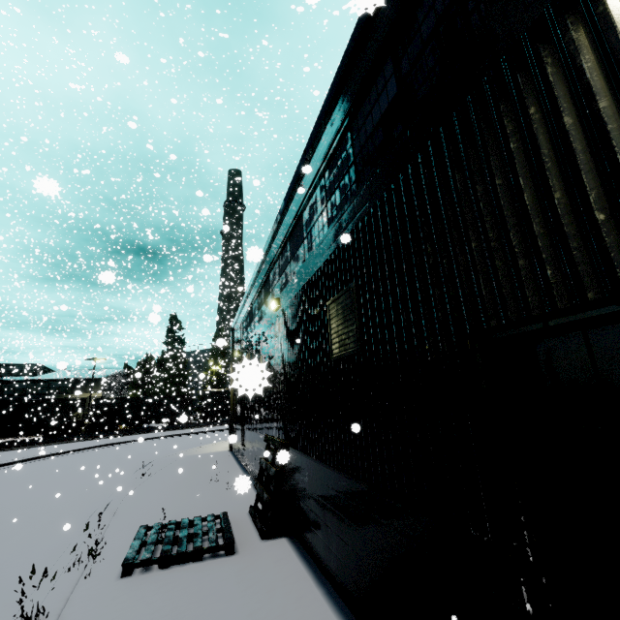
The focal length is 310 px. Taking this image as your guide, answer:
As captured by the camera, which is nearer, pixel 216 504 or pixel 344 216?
pixel 344 216

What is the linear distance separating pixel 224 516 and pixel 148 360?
2527 inches

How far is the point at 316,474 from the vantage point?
18.4ft

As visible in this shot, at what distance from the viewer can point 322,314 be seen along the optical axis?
18.6 feet

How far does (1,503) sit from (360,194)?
1652 centimetres

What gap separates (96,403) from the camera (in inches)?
1518

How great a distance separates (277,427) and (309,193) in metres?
6.09

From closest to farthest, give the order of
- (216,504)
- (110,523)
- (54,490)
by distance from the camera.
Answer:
(110,523) < (216,504) < (54,490)

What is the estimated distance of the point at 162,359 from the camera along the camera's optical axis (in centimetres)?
5512

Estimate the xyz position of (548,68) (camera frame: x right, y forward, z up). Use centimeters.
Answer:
(155, 202, 157)

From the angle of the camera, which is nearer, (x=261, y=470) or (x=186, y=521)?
(x=186, y=521)

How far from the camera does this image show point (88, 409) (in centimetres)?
4150

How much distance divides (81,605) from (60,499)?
369 inches

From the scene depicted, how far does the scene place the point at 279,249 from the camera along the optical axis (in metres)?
9.41

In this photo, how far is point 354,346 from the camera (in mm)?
4379

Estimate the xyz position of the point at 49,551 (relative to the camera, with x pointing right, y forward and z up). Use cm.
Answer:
(-606, 722, -563)

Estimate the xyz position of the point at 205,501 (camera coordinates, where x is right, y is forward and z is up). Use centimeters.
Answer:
(-318, 946, -584)

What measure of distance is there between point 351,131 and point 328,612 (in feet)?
23.6

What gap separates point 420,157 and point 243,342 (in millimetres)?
15238

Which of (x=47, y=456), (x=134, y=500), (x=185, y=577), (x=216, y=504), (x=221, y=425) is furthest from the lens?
(x=221, y=425)

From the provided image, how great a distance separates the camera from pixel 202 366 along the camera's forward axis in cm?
5991

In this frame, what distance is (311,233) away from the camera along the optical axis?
689 centimetres

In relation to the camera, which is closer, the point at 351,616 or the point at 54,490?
the point at 351,616
